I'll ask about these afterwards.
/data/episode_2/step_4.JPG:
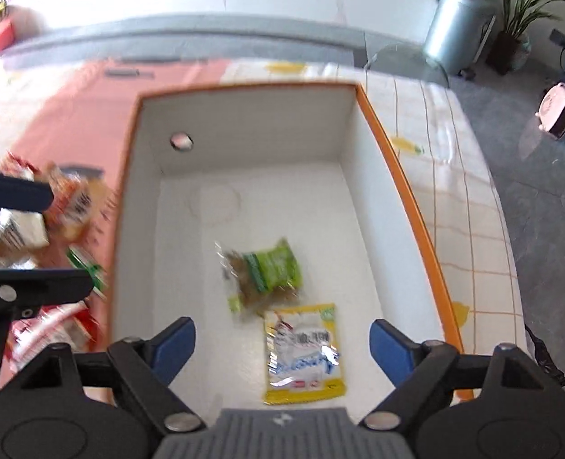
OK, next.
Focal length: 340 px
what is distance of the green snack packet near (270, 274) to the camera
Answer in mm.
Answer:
278
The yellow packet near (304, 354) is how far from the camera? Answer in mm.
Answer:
264
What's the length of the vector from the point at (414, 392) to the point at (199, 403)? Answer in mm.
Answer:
232
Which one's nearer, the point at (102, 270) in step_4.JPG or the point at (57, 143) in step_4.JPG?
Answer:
point at (102, 270) in step_4.JPG
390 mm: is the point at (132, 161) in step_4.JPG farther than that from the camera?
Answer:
No.
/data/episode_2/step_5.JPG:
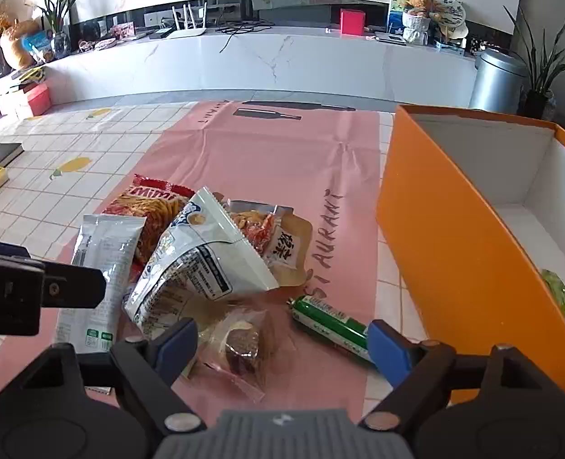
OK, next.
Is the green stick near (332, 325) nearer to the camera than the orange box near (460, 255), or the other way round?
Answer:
orange box
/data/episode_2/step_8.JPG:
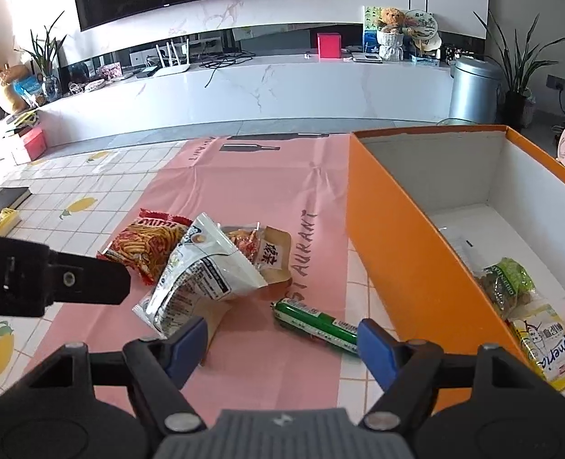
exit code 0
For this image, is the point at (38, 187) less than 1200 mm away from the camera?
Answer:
Yes.
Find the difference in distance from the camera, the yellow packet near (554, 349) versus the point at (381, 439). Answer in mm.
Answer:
161
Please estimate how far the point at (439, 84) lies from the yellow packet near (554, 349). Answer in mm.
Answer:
1627
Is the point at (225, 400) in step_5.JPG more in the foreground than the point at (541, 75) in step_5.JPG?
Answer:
Yes.
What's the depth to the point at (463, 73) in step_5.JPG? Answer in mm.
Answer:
1375
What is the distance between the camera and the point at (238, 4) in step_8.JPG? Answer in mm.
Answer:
1528
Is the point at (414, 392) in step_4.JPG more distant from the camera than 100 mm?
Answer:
No.
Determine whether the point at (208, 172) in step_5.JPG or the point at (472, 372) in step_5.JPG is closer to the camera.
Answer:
point at (472, 372) in step_5.JPG
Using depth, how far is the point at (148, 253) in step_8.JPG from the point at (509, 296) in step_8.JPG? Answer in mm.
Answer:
332
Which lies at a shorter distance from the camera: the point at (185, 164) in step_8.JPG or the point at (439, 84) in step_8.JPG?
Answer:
point at (185, 164) in step_8.JPG
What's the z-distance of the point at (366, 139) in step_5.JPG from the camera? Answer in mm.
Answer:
420
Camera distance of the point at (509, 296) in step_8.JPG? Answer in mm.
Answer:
243
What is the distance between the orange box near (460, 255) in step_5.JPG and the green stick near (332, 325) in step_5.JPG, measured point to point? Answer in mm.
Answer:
90
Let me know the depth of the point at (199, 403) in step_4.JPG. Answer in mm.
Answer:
245
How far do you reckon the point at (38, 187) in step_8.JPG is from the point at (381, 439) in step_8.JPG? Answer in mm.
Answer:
699
